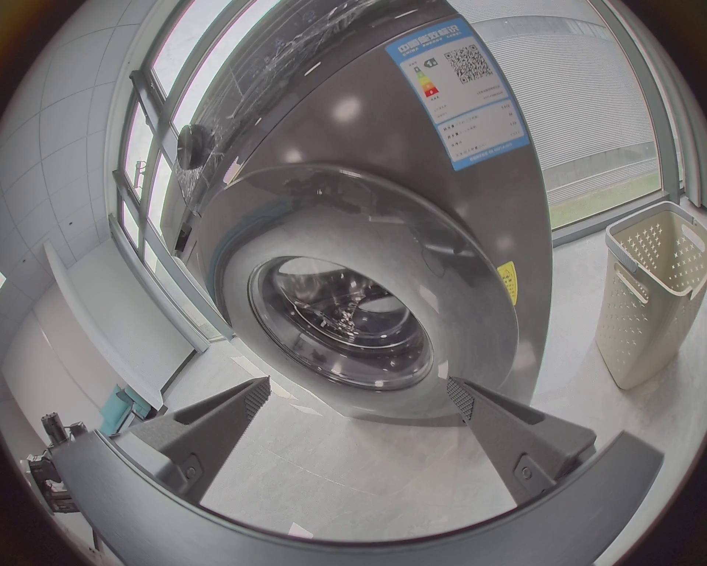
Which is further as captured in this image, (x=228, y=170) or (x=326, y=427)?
(x=326, y=427)

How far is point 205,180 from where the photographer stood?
0.18 metres

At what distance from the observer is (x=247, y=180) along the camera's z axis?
172mm

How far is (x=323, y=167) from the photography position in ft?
0.49

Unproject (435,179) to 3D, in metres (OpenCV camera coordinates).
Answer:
(0.062, -0.079, 0.131)

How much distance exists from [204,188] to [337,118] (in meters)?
0.20

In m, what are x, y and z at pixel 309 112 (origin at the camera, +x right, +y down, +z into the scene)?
(-0.037, -0.139, 0.122)

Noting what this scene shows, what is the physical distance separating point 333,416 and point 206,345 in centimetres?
314.0

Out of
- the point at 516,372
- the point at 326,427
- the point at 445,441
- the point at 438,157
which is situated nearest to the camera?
the point at 438,157

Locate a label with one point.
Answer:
[457,88]

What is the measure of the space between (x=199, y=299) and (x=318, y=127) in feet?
8.68

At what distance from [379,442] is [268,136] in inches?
29.55

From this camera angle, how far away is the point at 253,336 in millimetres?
357

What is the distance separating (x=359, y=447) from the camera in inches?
19.77

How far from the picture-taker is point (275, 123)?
133mm

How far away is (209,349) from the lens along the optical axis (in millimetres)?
2509

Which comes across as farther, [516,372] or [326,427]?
[326,427]

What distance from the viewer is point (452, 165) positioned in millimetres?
120
